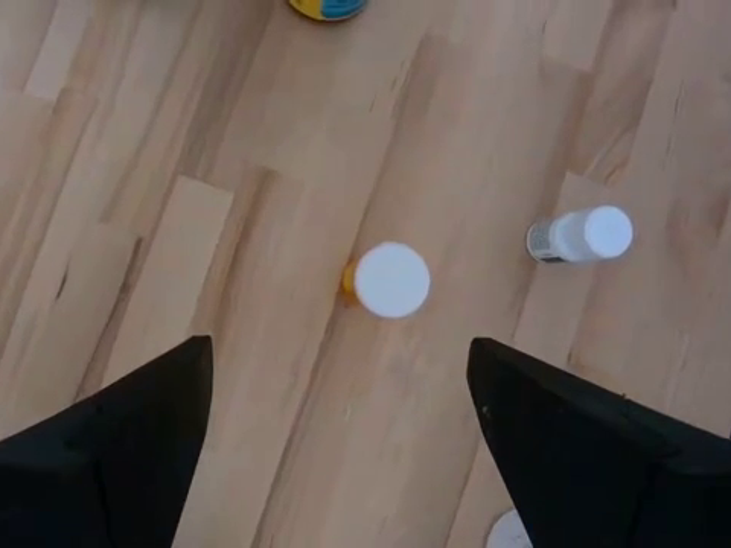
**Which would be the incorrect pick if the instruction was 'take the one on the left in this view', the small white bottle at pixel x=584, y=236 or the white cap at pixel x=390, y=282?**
the small white bottle

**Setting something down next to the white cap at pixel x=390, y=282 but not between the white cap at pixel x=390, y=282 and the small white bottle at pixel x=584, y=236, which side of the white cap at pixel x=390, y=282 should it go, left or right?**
left

